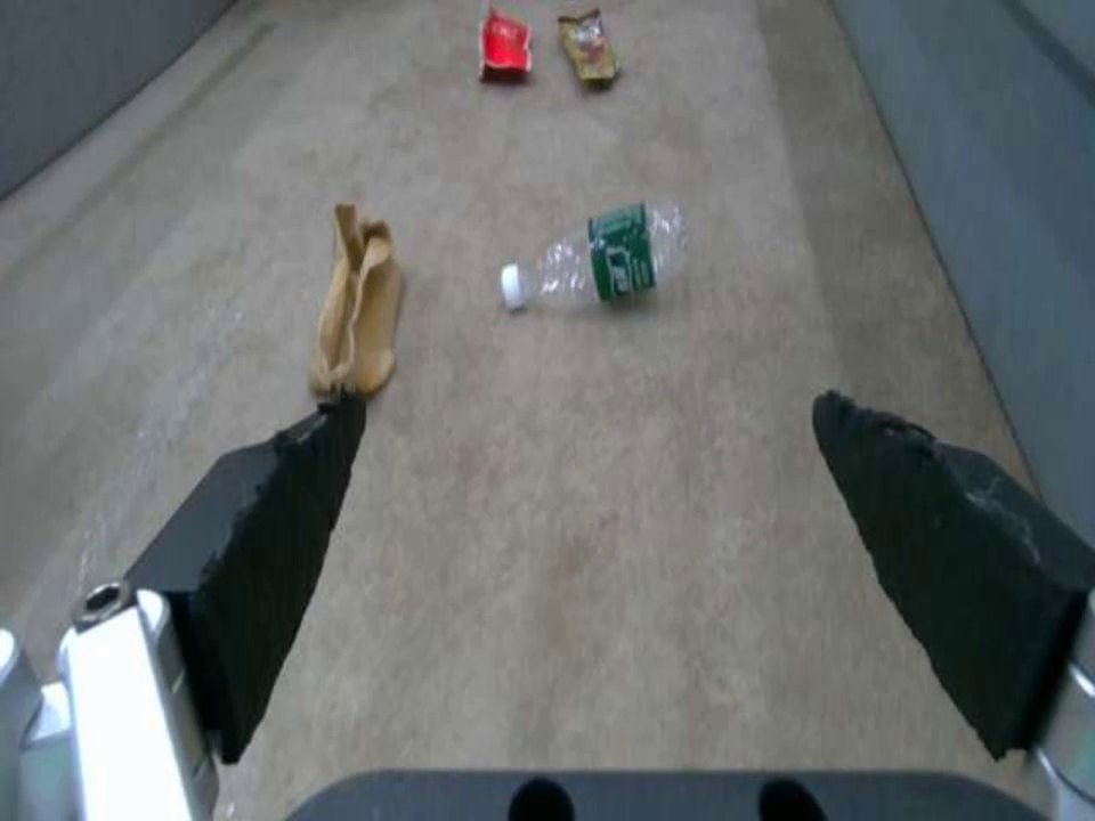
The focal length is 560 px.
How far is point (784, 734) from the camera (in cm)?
32.3
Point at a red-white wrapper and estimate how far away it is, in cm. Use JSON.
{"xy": [503, 43], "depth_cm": 86.4}
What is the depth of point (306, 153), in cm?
81.2
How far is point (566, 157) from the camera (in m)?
0.720
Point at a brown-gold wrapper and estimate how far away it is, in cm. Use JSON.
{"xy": [587, 47], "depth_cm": 88.4}
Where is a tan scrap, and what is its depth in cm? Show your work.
Location: (361, 308)
Endpoints: (325, 300), (400, 312)
Apparent span = √((400 − 325)² + (312 − 300)²) = 76 px
Physical span ≈ 7.0 cm
Distance from the camera = focal length × physical span ÷ apparent span = 560 × 7.0 ÷ 76 = 51.6 cm
